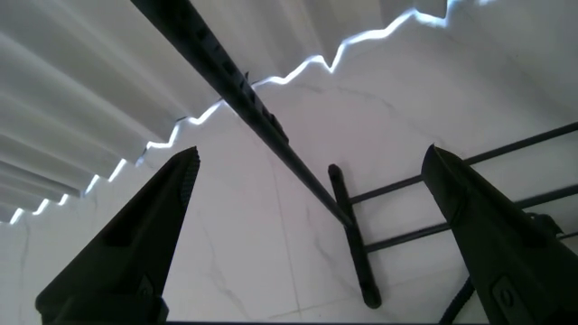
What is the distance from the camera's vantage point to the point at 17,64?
0.933 m

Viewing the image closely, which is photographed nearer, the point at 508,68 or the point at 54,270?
the point at 508,68

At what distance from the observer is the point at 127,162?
140.2 centimetres

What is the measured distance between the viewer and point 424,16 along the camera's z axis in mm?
1068

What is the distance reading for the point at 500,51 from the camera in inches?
35.23

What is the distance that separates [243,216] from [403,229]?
20.08 inches

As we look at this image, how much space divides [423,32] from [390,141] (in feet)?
1.496

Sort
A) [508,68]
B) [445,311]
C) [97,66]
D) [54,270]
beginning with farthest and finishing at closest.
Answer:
[54,270] → [97,66] → [508,68] → [445,311]

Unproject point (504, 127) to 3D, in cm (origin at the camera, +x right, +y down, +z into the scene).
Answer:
(58.6, -9.6, 78.7)

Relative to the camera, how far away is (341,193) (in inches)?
34.26

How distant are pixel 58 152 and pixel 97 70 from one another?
0.472 meters

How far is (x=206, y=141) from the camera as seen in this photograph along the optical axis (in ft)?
4.089

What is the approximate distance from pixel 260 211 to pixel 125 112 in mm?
684

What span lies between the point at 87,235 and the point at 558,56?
1827mm

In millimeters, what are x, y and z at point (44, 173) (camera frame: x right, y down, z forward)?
(-1119, 49, 1340)

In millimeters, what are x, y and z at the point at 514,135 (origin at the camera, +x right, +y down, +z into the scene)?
(597, -72, 767)

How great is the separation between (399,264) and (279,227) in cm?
36.5

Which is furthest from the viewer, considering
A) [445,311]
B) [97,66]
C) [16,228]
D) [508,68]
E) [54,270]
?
[16,228]

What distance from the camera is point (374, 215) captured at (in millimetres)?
823

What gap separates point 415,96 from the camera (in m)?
0.946

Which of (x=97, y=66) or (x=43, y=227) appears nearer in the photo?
(x=97, y=66)

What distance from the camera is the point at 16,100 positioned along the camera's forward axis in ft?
3.311

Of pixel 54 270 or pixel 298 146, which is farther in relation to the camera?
pixel 54 270
